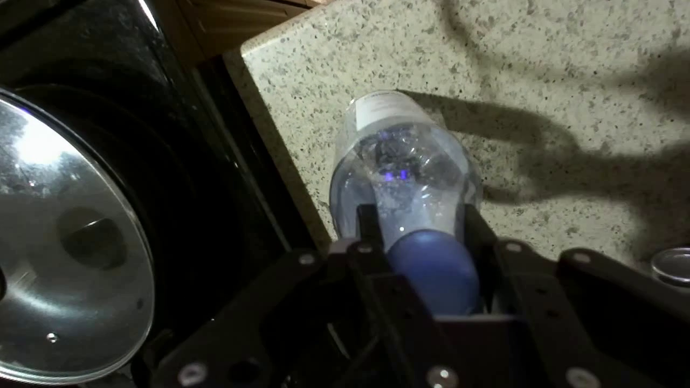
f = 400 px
**Question:** the depth at the point at (43, 276)?
**Answer:** 0.375 m.

**Question:** depth check: the point at (522, 313) beyond the point at (667, 27)?
**Answer:** No.

**Question:** What depth does the camera see the point at (40, 273) at?
**Answer:** 0.373 m.

**Question:** Straight-line distance, the point at (667, 27) to the point at (522, 313)?
**Answer:** 0.344 m.

**Question:** distance camera the point at (446, 210)
**Answer:** 0.164 m.

**Question:** Guess how far the point at (534, 238) is from the lens.
**Answer:** 0.391 m.

